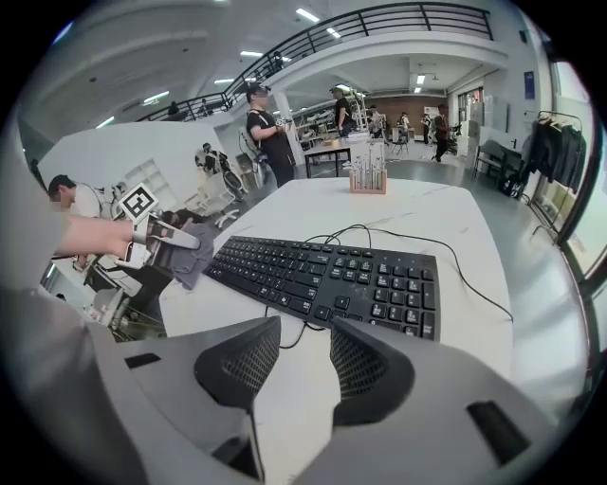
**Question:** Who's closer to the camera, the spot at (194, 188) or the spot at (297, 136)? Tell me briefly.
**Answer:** The spot at (194, 188) is nearer.

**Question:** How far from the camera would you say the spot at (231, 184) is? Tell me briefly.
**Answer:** The depth is 8.5 feet.

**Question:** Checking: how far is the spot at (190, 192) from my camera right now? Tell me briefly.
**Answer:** Roughly 8.2 feet.

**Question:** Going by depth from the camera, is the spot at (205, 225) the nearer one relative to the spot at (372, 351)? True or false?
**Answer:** false

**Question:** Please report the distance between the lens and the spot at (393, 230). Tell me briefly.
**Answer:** Somewhere near 0.8 feet.

